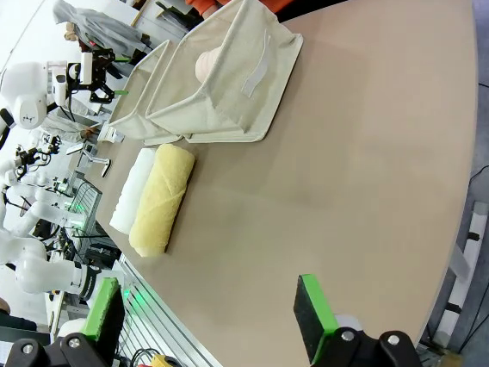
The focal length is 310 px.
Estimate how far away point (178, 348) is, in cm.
71.5
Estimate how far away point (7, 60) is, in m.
3.291
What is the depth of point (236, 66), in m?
0.419
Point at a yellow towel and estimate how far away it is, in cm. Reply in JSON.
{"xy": [166, 183], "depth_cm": 59.1}
